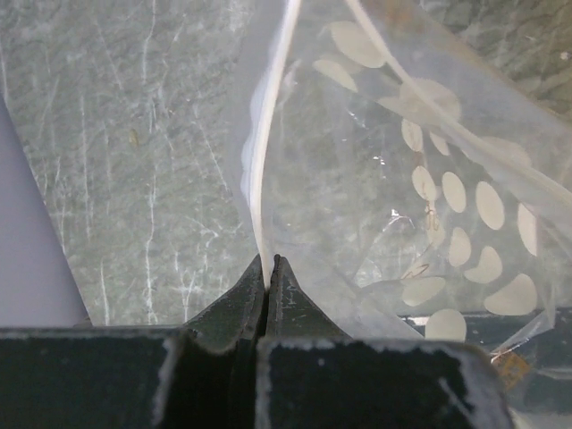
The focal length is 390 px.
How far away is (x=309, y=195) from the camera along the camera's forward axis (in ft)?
1.33

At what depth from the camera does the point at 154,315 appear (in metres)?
0.54

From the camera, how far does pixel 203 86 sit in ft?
1.35

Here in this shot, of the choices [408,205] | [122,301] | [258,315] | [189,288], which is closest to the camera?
[258,315]

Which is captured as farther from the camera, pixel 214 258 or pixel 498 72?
pixel 214 258

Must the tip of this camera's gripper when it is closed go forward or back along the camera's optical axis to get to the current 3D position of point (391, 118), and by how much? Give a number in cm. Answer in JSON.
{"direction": "forward", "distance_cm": 20.8}

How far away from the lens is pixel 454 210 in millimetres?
356

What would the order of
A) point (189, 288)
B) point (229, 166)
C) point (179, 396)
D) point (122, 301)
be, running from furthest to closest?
point (122, 301), point (189, 288), point (229, 166), point (179, 396)

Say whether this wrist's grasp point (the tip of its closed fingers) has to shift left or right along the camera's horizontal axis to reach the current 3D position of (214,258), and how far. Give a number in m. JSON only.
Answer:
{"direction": "left", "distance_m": 0.083}

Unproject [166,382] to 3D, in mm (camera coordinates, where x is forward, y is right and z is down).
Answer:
(32, -10, 14)

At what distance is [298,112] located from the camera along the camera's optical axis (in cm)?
38.1

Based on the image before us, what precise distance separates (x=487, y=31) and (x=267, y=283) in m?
0.32

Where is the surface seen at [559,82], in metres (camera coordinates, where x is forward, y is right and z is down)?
(0.308, 0.221, -0.107)

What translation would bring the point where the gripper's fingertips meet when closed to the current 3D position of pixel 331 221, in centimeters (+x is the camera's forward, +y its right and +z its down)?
(25.6, 5.2, -1.1)

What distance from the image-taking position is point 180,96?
1.390 ft

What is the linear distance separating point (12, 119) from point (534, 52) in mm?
602

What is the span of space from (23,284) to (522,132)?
2.027 ft

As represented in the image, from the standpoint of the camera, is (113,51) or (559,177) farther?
(113,51)

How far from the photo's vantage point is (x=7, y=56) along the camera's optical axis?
1.595ft

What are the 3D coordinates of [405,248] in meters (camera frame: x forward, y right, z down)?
(0.382, 0.119, 0.033)

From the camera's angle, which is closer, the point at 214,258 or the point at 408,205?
the point at 408,205

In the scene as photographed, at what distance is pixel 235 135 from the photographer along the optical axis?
40.8 centimetres

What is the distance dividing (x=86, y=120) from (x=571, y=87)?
1.656ft

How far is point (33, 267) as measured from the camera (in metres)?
0.54

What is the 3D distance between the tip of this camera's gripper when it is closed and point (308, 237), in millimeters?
270

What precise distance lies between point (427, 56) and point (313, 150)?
13.3 centimetres

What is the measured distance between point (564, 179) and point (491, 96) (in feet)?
0.31
